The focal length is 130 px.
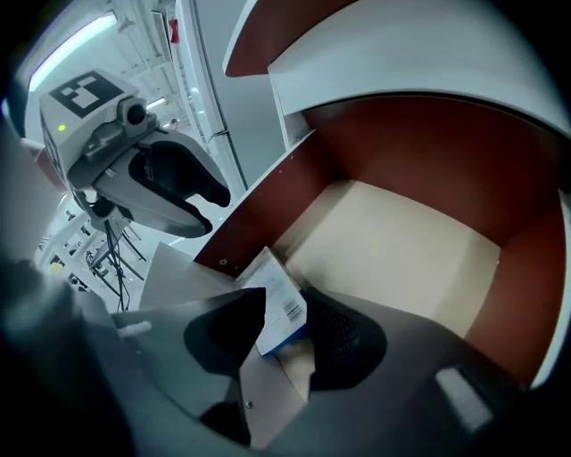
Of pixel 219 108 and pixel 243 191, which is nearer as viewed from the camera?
pixel 219 108

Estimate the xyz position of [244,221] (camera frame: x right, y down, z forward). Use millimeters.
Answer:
(-63, -2, 199)

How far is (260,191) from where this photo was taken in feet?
0.62

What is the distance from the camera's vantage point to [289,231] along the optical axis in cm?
24.6

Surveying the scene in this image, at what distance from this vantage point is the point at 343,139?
6.51 inches

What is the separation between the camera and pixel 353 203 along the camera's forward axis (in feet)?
0.64

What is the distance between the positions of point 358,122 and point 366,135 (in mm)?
18

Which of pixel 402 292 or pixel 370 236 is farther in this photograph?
pixel 370 236

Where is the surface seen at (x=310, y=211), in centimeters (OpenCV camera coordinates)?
(4.3, -2.3, 24.3)

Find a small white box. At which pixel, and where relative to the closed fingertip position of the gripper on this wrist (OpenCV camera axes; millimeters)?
(278, 307), offset (-2, 53, 47)

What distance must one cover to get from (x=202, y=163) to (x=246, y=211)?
0.09 metres

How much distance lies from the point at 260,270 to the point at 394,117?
25.6cm

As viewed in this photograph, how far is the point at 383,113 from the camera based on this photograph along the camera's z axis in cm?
9.3

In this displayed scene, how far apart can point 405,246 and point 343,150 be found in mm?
157

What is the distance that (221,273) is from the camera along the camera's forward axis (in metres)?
0.22

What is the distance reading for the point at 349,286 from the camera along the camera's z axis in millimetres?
142

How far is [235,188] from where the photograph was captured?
21.69 inches

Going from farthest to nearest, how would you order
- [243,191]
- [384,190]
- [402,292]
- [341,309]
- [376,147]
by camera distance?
[243,191] > [384,190] > [376,147] > [402,292] > [341,309]
